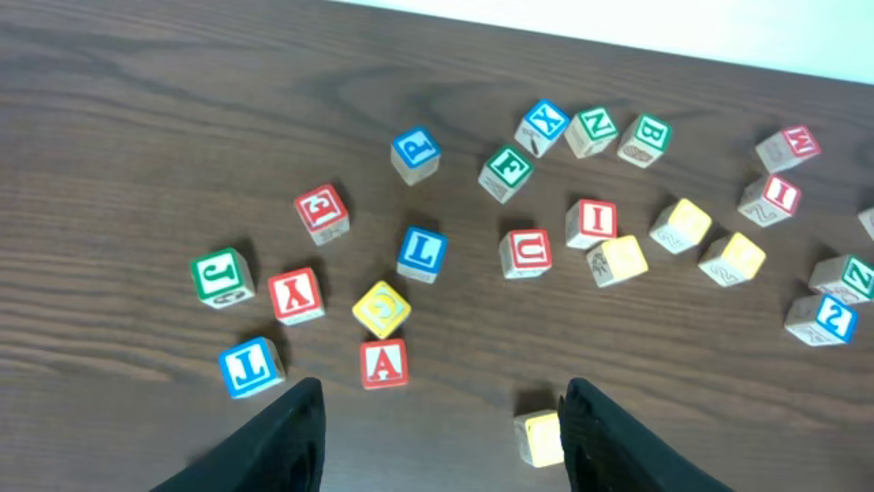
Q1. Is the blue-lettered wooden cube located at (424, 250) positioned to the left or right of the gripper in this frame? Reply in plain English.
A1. In this image, the blue-lettered wooden cube located at (424, 250) sits on the gripper's left.

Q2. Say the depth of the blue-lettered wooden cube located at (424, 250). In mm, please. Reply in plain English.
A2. The blue-lettered wooden cube located at (424, 250) lies at roughly 323 millimetres from the camera.

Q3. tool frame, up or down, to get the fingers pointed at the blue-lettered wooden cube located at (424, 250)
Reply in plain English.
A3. In the gripper's frame, the vertical direction toward the blue-lettered wooden cube located at (424, 250) is down.

